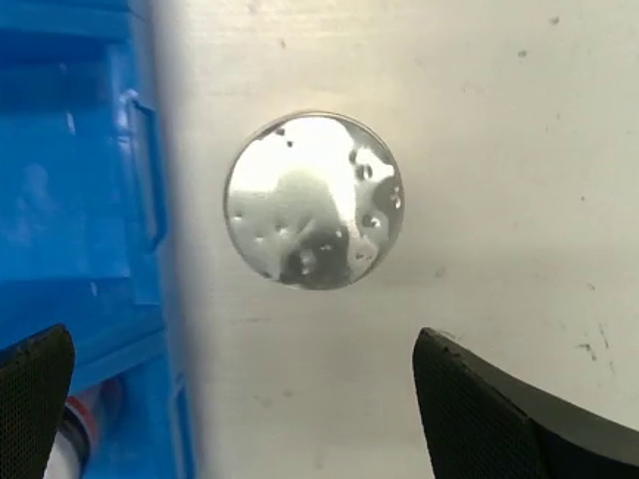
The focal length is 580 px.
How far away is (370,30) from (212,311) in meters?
0.181

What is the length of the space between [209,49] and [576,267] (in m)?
0.240

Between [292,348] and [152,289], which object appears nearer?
[152,289]

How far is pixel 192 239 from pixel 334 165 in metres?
0.176

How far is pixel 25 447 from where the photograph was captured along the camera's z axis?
0.113 metres

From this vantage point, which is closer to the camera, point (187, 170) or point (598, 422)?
point (598, 422)

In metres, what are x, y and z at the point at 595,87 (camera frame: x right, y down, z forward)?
(0.145, -0.080, 0.323)

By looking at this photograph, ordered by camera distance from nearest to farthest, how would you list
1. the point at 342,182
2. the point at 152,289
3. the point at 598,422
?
1. the point at 598,422
2. the point at 342,182
3. the point at 152,289

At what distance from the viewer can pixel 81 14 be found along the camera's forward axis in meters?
0.235

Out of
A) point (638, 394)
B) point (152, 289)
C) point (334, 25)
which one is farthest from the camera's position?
point (638, 394)

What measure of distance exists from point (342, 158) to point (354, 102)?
15.1 centimetres

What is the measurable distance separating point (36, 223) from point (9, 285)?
4.2 centimetres

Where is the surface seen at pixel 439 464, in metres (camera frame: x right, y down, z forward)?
(0.026, 0.049, 0.125)

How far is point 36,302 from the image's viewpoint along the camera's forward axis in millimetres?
300

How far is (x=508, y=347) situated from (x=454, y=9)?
0.634ft

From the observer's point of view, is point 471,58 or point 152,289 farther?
point 471,58

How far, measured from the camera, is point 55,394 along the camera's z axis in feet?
0.428

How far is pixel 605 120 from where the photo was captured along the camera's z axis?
327 millimetres

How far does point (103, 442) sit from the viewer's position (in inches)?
14.09

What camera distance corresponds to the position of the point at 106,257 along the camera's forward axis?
0.333 metres

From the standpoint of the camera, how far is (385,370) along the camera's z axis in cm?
35.5

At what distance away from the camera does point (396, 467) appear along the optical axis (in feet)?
1.215

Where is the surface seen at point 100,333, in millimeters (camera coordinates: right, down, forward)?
(-99, 43, 252)
